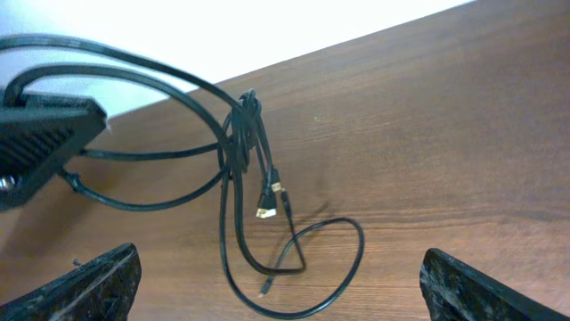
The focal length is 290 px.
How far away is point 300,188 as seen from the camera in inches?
19.18

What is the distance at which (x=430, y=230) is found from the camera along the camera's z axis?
37.3cm

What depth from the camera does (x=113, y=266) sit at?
79 millimetres

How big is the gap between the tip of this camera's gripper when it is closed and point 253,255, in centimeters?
38.8

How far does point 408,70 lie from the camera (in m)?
0.517

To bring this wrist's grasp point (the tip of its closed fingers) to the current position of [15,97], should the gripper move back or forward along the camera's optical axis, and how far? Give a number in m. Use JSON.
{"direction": "forward", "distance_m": 0.054}

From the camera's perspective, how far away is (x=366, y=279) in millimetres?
376

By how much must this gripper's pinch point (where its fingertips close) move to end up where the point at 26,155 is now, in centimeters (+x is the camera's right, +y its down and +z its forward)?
(-14.0, -3.7, 6.2)

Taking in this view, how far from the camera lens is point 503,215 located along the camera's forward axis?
0.348m

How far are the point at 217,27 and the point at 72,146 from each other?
531 mm

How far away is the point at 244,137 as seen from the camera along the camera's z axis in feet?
0.695

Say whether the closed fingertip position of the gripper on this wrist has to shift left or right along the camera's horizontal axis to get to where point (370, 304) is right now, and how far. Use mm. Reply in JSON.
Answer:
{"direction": "right", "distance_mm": 109}

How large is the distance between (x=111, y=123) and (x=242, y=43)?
20.46 inches

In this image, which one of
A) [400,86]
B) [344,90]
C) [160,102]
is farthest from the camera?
[160,102]

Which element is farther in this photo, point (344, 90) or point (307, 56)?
point (307, 56)

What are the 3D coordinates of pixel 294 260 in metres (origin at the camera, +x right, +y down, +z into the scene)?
(0.017, 0.151, 0.429)

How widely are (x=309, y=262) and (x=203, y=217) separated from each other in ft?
0.753

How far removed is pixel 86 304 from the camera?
0.227ft

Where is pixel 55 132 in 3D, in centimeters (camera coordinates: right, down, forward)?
(-12.3, -1.4, 15.5)

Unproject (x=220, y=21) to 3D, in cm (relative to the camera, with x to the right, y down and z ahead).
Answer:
(-13.1, -28.8, 60.4)

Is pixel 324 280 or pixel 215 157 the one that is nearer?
pixel 324 280

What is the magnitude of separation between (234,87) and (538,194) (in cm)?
60.0

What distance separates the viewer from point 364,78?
1.806ft

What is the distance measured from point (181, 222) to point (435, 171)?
45.3 cm

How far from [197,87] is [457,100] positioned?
1.993 feet

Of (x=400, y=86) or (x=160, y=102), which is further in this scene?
(x=160, y=102)

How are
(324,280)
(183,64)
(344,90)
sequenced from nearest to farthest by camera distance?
(324,280), (344,90), (183,64)
